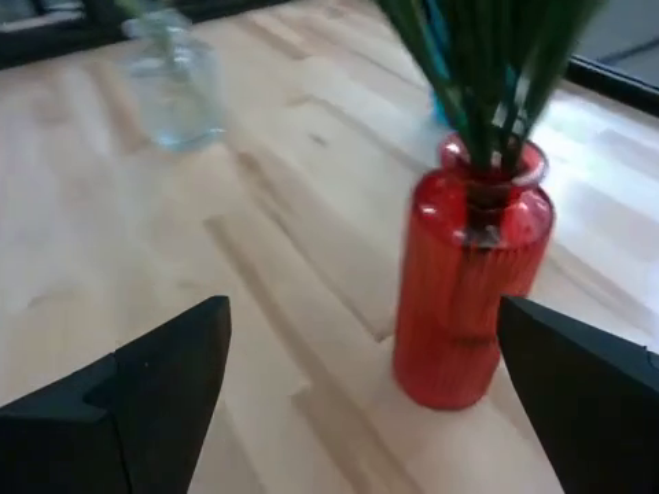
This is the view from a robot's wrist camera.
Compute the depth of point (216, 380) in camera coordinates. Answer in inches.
approx. 3.8 inches
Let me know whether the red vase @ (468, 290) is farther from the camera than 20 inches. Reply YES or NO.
NO
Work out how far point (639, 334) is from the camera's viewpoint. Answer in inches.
approx. 9.8 inches
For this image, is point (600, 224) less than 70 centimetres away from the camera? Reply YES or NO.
YES
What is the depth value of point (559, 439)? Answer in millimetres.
approx. 84 millimetres
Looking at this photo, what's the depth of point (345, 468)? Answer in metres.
approx. 0.207 metres
